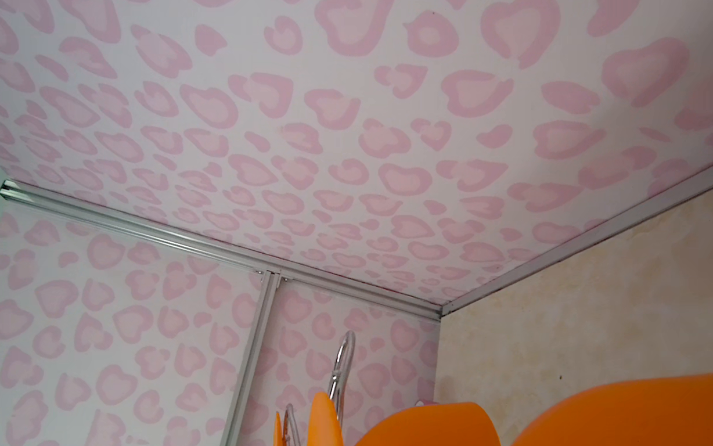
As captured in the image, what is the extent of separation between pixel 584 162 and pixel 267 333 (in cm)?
64.6

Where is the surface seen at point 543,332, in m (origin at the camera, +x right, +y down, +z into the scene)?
(0.258, 0.144, 0.537)

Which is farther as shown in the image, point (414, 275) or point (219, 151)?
point (414, 275)

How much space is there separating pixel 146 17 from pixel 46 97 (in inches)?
10.48

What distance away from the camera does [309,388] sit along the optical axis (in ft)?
2.625

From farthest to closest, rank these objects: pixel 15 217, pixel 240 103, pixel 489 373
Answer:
pixel 15 217 > pixel 489 373 > pixel 240 103

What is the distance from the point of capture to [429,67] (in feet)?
1.285

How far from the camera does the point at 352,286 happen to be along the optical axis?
0.880m

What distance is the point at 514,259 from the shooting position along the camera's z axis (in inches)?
25.78

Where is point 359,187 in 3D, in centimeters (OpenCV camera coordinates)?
(0.2, -4.5, 57.6)

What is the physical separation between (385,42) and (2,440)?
87.3 cm

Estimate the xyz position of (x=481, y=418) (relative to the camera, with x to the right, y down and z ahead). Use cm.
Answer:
(10.0, 14.8, 30.1)

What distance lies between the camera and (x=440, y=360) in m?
0.801

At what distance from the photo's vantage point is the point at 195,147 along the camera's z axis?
22.95 inches

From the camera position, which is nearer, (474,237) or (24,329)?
(474,237)

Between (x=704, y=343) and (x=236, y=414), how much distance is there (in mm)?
709

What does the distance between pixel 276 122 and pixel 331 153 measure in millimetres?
79

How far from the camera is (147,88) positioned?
1.645 feet

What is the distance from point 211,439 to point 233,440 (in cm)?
5.2

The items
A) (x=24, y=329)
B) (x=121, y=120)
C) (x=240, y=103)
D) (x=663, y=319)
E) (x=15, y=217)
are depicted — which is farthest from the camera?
(x=15, y=217)

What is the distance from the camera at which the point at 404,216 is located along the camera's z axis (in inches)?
24.32

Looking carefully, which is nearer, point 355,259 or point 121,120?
point 121,120

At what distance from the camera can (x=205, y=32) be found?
0.414 m
